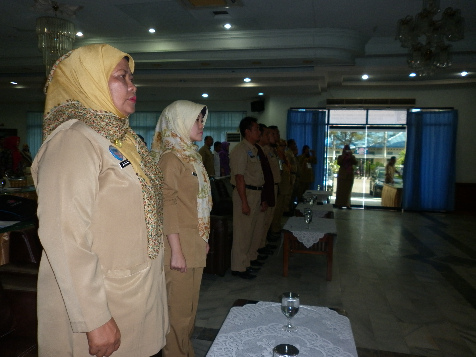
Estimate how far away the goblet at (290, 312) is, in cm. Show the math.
Endpoints: (290, 291), (290, 331)
Physical size ≈ 17.7 cm
Apparent size = 331 − 291 = 40 px
Focal length ≈ 380 px
Distance from the camera = focal length × physical size ÷ apparent size = 380 × 17.7 ÷ 40 = 168.2 cm
